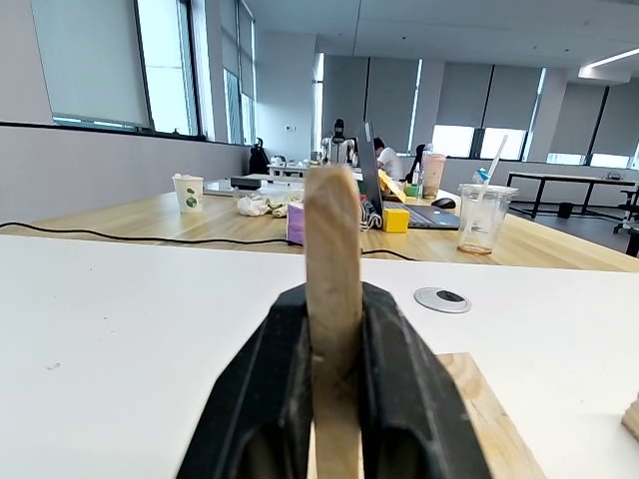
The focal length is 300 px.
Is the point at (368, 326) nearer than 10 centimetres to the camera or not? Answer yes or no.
yes
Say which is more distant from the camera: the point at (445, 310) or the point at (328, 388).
the point at (445, 310)
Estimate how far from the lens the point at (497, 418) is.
roughly 14.1 centimetres
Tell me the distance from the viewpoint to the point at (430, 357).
roughly 6.3 centimetres
